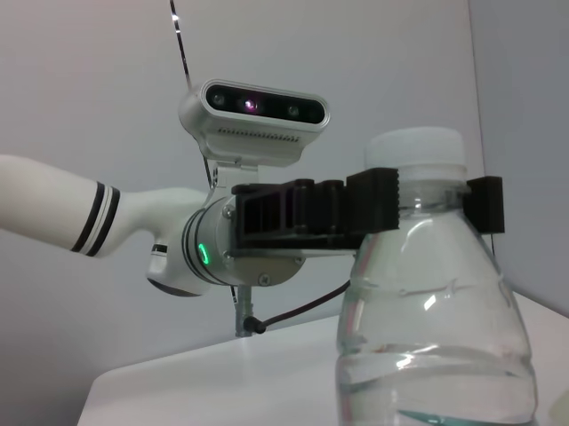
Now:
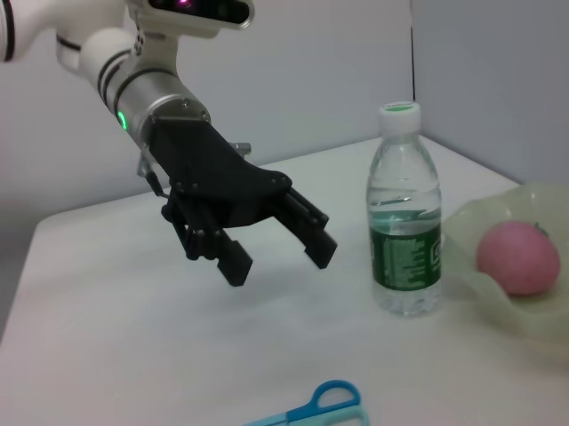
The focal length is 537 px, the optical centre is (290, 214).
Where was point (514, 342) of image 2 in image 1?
out of view
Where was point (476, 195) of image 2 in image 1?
out of view
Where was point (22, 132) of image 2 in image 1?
[90, 284]
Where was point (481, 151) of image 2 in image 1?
out of view
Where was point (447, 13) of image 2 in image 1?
[527, 163]
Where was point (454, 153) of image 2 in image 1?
[549, 309]
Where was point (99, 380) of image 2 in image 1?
out of view
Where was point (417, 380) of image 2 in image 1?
out of view
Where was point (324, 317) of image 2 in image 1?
out of view
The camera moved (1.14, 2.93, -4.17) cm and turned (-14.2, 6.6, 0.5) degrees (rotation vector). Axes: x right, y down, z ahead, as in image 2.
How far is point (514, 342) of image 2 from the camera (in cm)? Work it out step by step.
Same point in image 1: out of view, so can't triangulate
Depth by eye ≈ 42.1 cm
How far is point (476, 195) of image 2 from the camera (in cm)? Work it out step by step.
Same point in image 1: out of view, so can't triangulate
Depth by eye ≈ 65.4 cm
